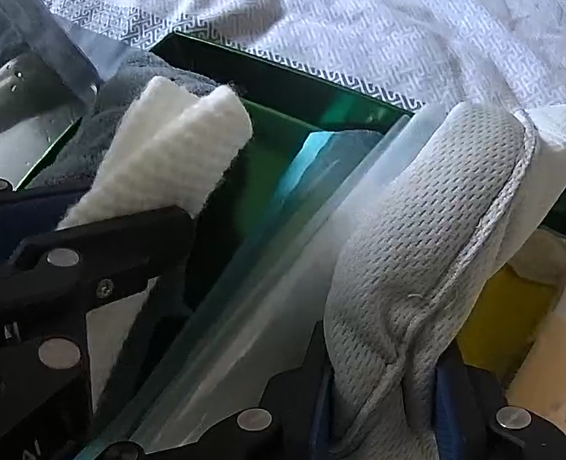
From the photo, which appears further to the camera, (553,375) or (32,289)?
(553,375)

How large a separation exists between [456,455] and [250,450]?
0.120 ft

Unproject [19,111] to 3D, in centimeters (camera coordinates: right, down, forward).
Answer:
(-17.2, -7.1, 24.7)

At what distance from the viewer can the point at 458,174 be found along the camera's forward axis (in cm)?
10.0

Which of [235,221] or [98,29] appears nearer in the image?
[235,221]

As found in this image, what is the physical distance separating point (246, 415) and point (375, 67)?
0.674 ft

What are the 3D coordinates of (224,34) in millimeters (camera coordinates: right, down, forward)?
(-40, -119, 262)

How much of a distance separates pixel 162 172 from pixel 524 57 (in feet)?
0.762

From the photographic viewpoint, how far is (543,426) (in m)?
0.068

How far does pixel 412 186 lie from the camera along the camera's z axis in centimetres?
10.3

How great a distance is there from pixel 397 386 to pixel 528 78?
215 mm

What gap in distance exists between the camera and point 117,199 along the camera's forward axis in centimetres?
10.9

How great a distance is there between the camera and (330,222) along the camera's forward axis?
0.133 metres

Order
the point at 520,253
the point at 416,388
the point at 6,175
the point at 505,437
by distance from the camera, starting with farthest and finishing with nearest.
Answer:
1. the point at 6,175
2. the point at 520,253
3. the point at 416,388
4. the point at 505,437

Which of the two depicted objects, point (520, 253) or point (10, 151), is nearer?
point (520, 253)

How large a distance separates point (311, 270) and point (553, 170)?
0.246 ft

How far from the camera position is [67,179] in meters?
0.138

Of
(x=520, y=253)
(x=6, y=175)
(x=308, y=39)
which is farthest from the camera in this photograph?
(x=308, y=39)

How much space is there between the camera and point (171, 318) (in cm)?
16.9

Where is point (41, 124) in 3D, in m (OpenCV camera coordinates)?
(-0.148, -0.060, 0.240)

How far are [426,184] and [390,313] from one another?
0.102 feet

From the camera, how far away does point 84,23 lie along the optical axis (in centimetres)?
28.9

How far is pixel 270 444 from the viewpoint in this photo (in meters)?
0.076
